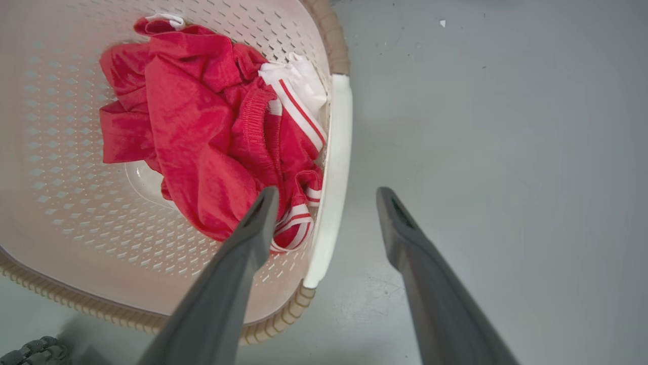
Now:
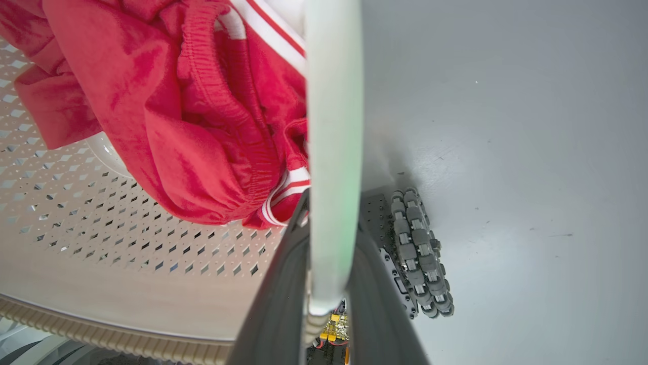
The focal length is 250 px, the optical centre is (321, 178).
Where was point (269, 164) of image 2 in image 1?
moved
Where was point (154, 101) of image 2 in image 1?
moved
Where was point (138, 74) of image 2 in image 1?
moved
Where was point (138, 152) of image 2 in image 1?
moved
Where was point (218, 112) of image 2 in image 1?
moved
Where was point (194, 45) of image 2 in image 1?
moved
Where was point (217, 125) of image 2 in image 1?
moved
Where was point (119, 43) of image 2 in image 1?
moved
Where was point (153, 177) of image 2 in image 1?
moved
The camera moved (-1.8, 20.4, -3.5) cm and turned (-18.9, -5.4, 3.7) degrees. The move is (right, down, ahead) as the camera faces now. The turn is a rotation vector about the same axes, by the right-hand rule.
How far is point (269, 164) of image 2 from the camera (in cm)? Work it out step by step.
In image 1: it moved, so can't triangulate
Depth ≈ 17.1 cm
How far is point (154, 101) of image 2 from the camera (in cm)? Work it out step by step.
In image 1: it moved, so can't triangulate
Depth ≈ 14.4 cm
